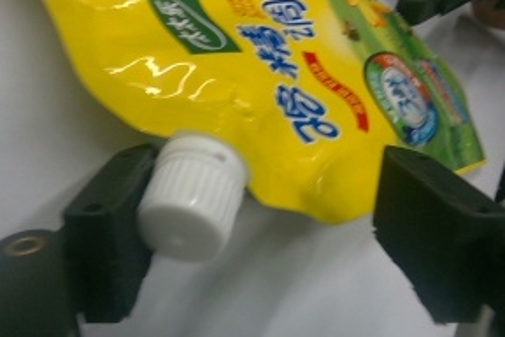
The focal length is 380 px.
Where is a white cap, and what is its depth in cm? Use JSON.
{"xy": [192, 199], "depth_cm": 7.6}
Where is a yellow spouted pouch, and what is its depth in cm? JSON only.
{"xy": [279, 65], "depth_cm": 13.0}
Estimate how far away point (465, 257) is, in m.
0.073
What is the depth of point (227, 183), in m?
0.082
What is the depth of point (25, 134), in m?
0.098
